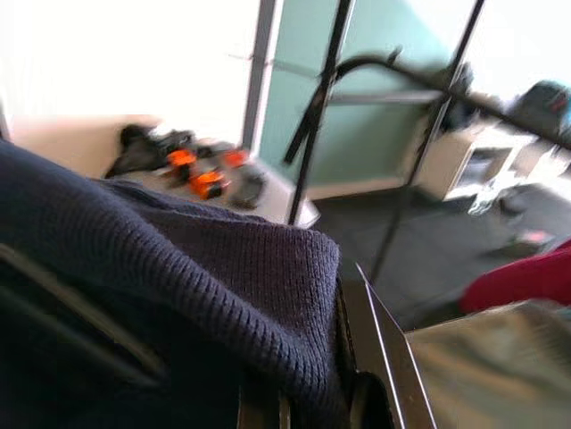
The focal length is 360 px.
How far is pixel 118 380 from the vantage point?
0.10 meters

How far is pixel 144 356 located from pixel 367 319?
62 millimetres

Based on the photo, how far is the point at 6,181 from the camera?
78mm

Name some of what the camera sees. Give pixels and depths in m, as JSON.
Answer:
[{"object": "knit", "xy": [179, 260], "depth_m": 0.066}]

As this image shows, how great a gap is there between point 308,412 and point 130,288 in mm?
39

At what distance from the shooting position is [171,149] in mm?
1119

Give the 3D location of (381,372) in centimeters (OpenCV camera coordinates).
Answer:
(1.7, 2.9, 6.3)

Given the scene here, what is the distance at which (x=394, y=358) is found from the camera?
0.223 ft

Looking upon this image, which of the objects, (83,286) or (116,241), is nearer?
(116,241)

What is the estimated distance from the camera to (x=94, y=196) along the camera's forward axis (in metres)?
0.07

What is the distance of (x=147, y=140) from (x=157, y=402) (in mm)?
1121

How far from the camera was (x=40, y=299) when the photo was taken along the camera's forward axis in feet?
0.33

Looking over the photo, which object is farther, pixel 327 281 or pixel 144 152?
pixel 144 152

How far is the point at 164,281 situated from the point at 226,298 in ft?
0.04

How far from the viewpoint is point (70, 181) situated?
7.8 centimetres

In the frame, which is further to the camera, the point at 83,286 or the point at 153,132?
the point at 153,132

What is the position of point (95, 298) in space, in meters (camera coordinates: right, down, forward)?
(-0.049, 0.023, 0.093)

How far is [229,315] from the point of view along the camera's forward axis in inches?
2.38
